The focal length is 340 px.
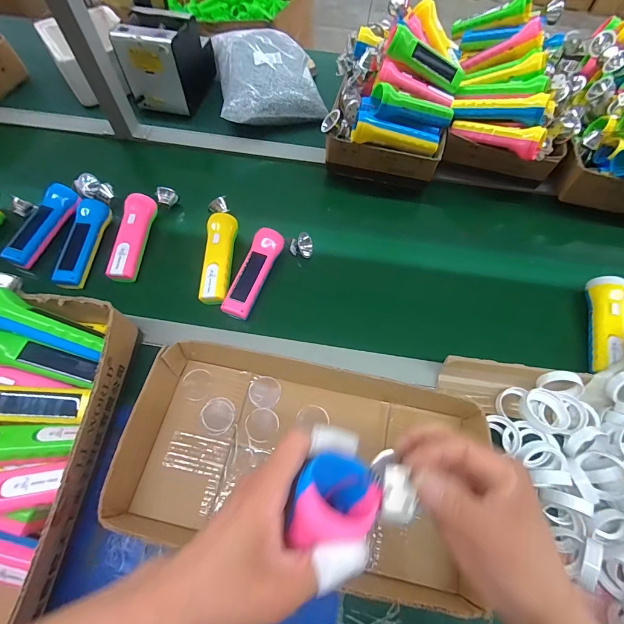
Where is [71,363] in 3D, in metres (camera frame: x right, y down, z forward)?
(-0.336, 0.072, 0.480)

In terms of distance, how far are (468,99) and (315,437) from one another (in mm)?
680

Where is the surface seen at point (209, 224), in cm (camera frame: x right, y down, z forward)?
(-17.6, -15.1, 59.0)

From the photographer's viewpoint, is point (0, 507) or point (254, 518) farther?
point (0, 507)

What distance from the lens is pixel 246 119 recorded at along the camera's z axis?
2.335 ft

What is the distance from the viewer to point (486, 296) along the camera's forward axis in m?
0.661

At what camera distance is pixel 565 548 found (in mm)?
415

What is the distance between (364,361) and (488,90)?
21.89 inches

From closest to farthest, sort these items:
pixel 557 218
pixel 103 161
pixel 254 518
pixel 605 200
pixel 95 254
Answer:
pixel 254 518
pixel 95 254
pixel 605 200
pixel 557 218
pixel 103 161

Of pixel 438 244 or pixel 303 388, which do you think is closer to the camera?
pixel 303 388

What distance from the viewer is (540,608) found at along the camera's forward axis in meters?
0.207

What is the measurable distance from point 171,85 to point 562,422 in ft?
2.933

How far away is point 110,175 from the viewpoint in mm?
848

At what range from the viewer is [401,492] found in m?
0.220

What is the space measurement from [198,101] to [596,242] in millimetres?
919

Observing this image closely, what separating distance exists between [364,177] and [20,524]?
72.6 cm

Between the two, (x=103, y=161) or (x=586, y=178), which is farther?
(x=103, y=161)

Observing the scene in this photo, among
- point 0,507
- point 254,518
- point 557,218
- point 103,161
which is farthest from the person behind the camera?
point 103,161

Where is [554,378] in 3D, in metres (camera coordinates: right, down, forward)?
(0.327, 0.089, 0.463)

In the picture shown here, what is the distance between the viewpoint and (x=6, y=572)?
0.367 m

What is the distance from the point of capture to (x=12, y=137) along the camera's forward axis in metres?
0.788

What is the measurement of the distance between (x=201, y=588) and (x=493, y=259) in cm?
91.5

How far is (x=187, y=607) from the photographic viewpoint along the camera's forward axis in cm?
19.9
